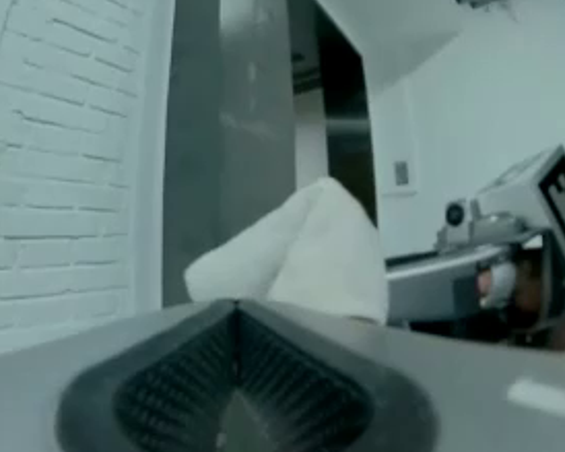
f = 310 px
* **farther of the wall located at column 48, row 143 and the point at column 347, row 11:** point at column 347, row 11
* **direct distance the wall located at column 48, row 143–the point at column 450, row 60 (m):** 3.29
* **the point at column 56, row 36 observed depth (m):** 0.48
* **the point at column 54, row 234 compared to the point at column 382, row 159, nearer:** point at column 54, row 234
